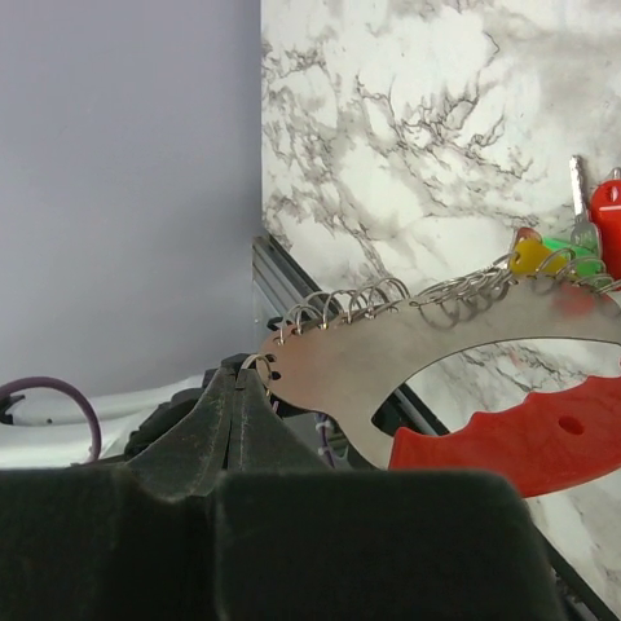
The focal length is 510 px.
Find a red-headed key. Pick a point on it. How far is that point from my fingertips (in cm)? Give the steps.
Where the fingertips would meet: at (238, 380), depth ≈ 14.9 cm
Red-headed key: at (616, 201), depth ≈ 21.6 cm
Ahead = object depth - fingertip depth = 21.6 - 14.9 = 6.7 cm
Right of the fingertips ≈ 16.0 cm
Down from the fingertips ≈ -6.8 cm
Straight-line distance = sqrt(ahead^2 + right^2 + down^2) = sqrt(6.7^2 + 16.0^2 + (-6.8)^2) = 18.6 cm
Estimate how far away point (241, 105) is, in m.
0.670
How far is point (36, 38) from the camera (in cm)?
57.0
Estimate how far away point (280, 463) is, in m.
0.079
